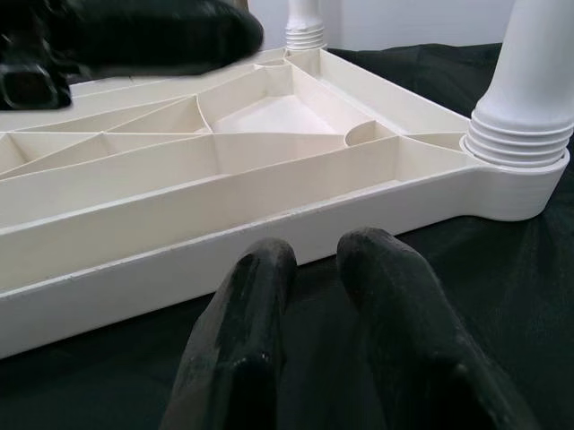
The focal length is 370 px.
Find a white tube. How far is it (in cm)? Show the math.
Pixel: (303, 31)
Edge pixels: (287, 25), (323, 25)
Apparent span = 323 - 287 = 36 px
Actual span ≈ 4.4 cm
Depth = focal length * actual span / apparent span = 370 * 4.4 / 36 = 45.2 cm
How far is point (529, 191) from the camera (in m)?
0.179
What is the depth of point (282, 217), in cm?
15.3
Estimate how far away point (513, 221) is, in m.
0.195
